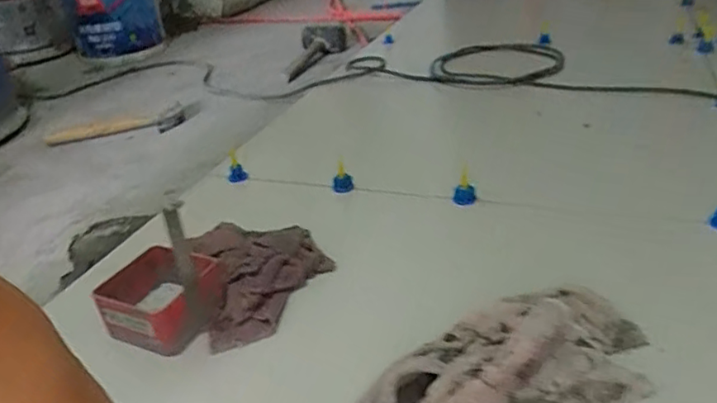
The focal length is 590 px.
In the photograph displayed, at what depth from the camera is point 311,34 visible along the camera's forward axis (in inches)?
56.06

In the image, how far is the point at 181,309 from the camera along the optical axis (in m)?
0.611

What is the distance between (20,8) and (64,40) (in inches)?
6.53

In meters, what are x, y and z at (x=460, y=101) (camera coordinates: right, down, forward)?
(0.168, -0.164, 0.970)

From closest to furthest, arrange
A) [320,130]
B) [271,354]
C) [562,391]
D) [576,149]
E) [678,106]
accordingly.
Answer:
[562,391], [271,354], [678,106], [576,149], [320,130]

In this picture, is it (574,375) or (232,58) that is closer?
(574,375)

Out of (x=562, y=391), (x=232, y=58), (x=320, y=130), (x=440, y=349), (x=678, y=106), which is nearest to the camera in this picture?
(x=562, y=391)

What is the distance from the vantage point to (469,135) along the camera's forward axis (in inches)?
43.69

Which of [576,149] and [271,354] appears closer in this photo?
[271,354]

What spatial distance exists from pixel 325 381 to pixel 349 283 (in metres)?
0.454

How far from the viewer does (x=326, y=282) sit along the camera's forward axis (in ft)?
3.406

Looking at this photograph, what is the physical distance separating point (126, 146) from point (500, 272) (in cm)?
70.3

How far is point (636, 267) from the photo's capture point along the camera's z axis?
0.771 metres

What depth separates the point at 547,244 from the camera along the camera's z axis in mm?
788

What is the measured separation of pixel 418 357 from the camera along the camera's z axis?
0.504 metres

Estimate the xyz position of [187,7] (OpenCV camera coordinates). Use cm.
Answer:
(-47.5, -53.9, 162.7)

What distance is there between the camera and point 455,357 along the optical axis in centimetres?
50.0

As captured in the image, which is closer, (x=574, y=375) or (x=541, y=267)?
(x=574, y=375)

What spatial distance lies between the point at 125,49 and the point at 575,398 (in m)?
1.472

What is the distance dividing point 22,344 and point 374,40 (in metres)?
1.241

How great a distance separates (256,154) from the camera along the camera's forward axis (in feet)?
4.982

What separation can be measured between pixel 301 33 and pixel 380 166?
40.7 cm

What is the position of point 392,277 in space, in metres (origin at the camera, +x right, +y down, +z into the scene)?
(0.057, 0.127, 0.984)
